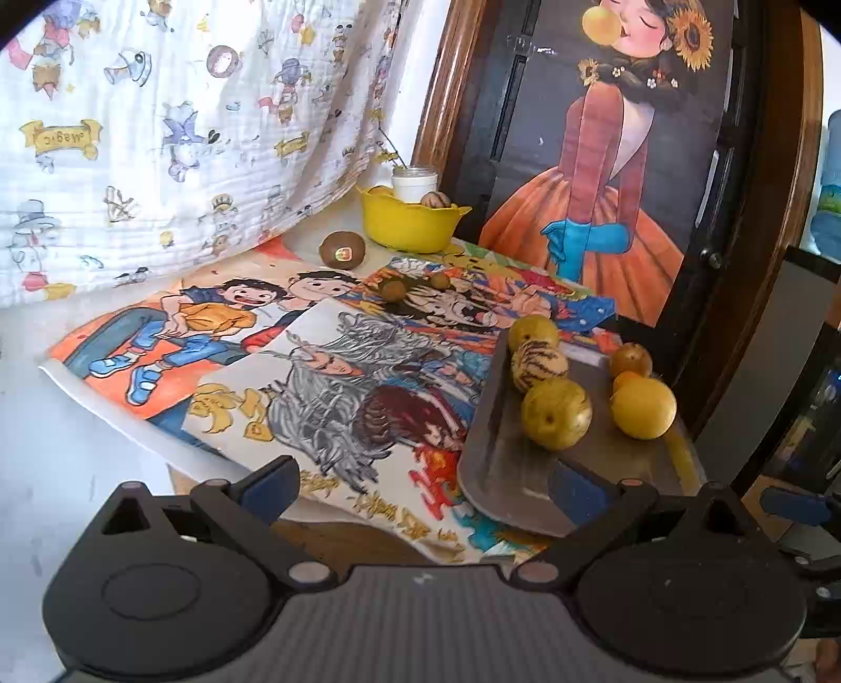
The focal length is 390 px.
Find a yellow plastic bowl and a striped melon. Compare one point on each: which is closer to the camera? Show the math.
Yellow plastic bowl: pixel (401, 226), depth ≈ 63.6 cm
Striped melon: pixel (535, 361), depth ≈ 31.6 cm
Compare the depths: 31.6 < 63.6
Answer: striped melon
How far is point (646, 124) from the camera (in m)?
0.781
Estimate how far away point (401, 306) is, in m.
0.461
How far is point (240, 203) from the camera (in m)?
0.363
